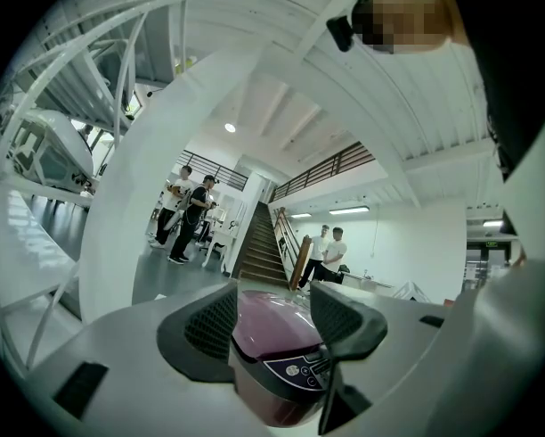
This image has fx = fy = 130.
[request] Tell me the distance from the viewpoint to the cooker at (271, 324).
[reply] Roughly 0.8 feet.
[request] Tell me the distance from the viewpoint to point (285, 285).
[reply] Roughly 9.6 feet.
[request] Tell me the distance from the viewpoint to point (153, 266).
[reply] Roughly 5.2 feet.
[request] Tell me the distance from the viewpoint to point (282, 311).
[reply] Roughly 1.0 feet.
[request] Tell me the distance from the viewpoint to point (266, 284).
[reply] Roughly 8.6 feet.
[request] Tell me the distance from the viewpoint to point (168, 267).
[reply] Roughly 5.8 feet.
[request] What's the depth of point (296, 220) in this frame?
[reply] I'd say 18.9 feet.
